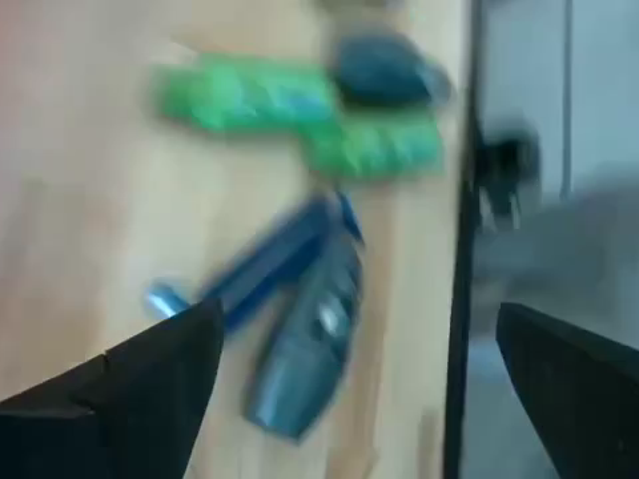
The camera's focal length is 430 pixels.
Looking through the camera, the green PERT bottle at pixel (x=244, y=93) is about 25.2 cm away.
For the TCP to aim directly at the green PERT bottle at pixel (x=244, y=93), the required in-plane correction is 5.7 cm left and 5.2 cm up.
